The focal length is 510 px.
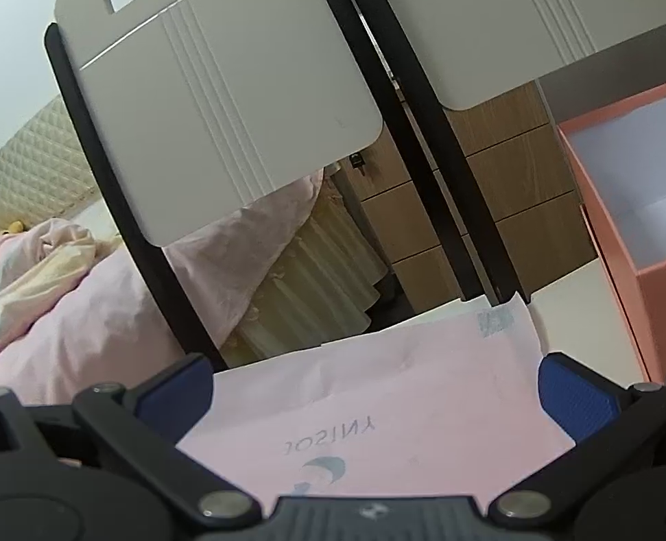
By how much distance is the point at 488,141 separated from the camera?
0.916 meters

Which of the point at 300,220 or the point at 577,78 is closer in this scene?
the point at 577,78

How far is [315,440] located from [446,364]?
5.09 inches

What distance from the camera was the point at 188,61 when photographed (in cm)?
49.5

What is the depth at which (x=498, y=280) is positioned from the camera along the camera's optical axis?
0.460m

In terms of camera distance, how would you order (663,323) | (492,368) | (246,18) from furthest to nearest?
(246,18), (492,368), (663,323)

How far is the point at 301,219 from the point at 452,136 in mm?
638

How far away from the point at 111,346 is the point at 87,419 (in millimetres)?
499

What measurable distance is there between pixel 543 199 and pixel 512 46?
59.5 centimetres

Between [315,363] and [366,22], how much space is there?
0.324 meters

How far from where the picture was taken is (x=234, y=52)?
1.593ft

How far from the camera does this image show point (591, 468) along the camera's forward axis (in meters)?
0.063

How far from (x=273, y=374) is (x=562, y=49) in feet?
1.365

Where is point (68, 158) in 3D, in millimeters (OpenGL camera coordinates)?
(-871, 349, -1481)

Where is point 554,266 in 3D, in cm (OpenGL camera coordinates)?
(46.2, 0.5, -99.6)

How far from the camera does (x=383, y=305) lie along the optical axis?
1195mm

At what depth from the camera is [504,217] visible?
97.2 centimetres

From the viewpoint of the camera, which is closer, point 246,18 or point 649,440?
point 649,440

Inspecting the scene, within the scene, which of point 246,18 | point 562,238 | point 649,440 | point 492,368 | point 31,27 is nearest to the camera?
point 649,440

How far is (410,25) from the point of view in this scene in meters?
0.414

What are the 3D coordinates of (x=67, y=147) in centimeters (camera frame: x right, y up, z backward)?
(-87.6, 38.6, -147.2)

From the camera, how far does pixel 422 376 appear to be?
16.94 inches

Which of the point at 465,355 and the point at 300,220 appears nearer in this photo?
the point at 465,355
